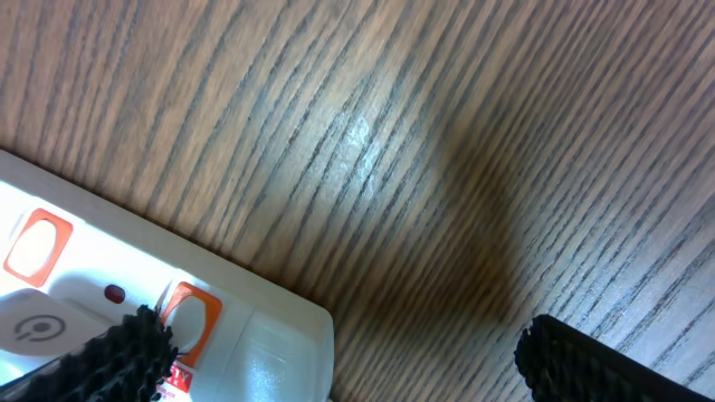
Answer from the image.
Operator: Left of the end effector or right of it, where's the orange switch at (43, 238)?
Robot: left
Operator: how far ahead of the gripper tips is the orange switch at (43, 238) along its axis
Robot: 0.9 in
